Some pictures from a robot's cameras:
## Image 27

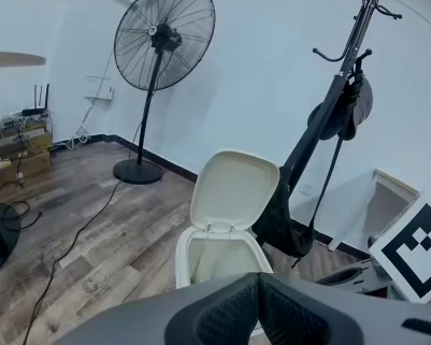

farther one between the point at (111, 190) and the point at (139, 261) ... the point at (111, 190)
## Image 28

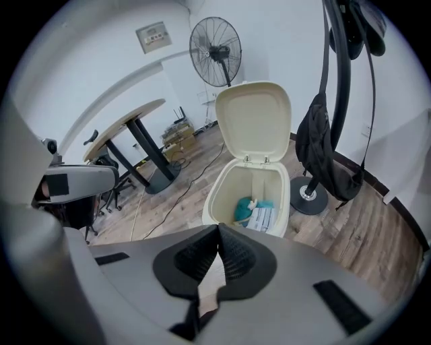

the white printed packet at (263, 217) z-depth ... 0.432 m
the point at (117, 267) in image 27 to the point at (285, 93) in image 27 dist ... 1.421 m
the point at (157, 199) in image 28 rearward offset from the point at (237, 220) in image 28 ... 0.503 m
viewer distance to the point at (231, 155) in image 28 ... 1.118 m
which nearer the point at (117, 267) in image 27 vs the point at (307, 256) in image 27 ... the point at (117, 267) in image 27
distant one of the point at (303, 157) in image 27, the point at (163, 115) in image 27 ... the point at (163, 115) in image 27
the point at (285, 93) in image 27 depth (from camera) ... 1.053 m
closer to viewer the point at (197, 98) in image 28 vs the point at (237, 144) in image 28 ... the point at (237, 144) in image 28
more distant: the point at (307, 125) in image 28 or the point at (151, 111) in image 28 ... the point at (151, 111) in image 28
